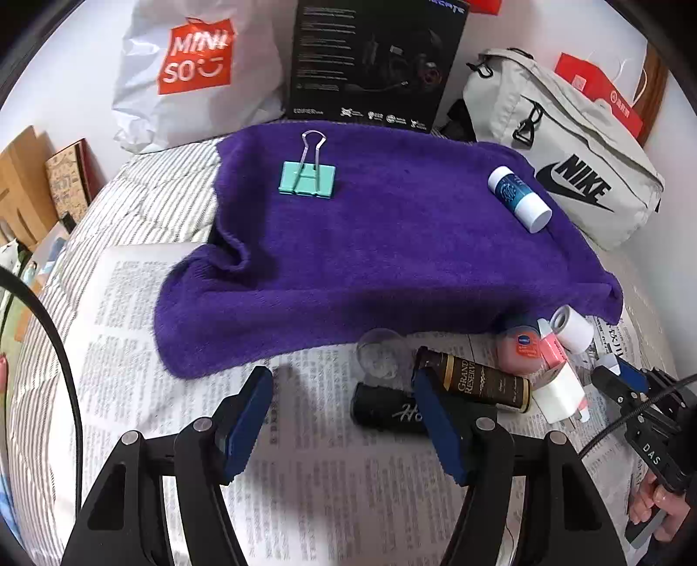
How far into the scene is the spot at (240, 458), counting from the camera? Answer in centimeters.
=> About 6.9 cm
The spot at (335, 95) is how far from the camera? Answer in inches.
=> About 10.9 in
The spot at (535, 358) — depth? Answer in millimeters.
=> About 130 mm
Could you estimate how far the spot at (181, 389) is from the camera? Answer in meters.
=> About 0.115 m
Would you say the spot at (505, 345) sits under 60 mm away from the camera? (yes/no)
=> No
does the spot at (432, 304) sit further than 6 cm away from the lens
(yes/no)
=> Yes
